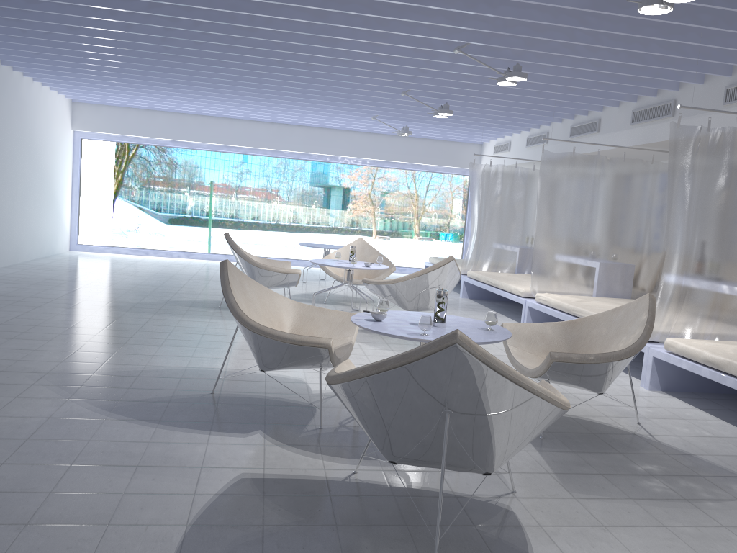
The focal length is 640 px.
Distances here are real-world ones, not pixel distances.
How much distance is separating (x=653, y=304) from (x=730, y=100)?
278 cm

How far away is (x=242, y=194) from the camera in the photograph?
12729 millimetres

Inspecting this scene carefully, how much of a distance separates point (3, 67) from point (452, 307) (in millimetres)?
6165

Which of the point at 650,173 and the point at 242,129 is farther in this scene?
the point at 242,129

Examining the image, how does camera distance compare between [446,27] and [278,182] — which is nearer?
[446,27]

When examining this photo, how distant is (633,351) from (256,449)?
191 cm

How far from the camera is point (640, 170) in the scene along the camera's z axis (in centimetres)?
672

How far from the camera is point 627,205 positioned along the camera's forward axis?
6748mm

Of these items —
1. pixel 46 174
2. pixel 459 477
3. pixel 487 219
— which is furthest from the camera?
pixel 46 174

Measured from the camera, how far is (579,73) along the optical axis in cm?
585

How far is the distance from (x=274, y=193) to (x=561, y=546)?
36.9ft

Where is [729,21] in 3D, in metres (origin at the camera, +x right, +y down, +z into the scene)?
(2.35, -1.66, 4.16)

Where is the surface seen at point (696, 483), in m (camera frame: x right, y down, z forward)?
(1.47, 0.93, 2.86)

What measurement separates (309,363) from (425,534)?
3.89ft

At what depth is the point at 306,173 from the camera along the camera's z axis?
1287 centimetres

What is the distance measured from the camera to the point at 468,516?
2.35 m

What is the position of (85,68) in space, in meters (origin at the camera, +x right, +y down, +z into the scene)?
(-3.31, -2.44, 7.46)

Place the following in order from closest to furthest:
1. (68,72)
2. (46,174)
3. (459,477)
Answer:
(459,477)
(68,72)
(46,174)

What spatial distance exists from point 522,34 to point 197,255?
7787 millimetres

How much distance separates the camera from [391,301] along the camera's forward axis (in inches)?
230

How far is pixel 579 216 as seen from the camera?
668cm

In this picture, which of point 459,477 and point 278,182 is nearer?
point 459,477

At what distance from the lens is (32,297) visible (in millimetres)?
6083
